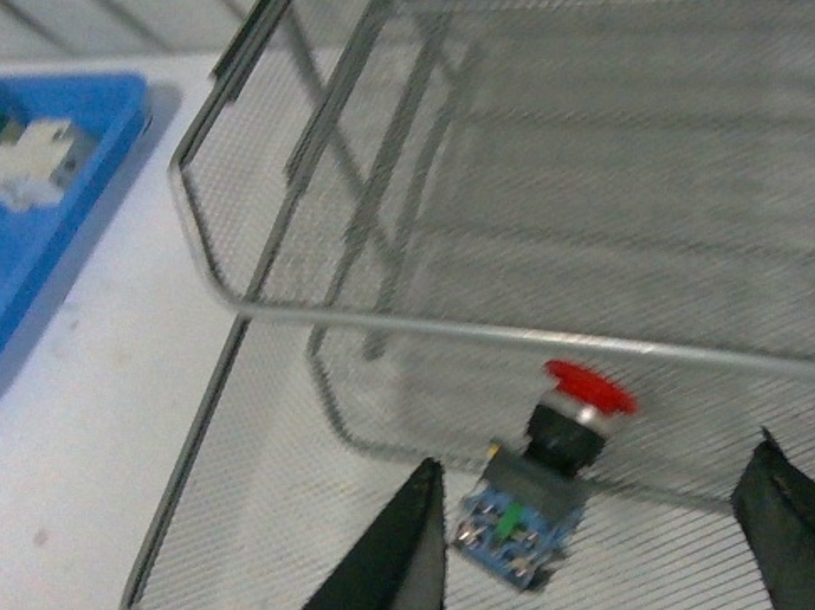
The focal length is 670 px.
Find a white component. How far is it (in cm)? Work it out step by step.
Position in the image: (29, 172)
Edges: (7, 205), (65, 121)
Apparent size = √((65 - 7)² + (205 - 121)²) = 102 px
True size ≈ 8.3 cm
Depth = focal length × true size / apparent size = 670 × 8.3 / 102 = 54.5 cm
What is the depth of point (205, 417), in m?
0.27
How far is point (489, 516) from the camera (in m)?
0.23
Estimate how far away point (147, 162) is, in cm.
53.7
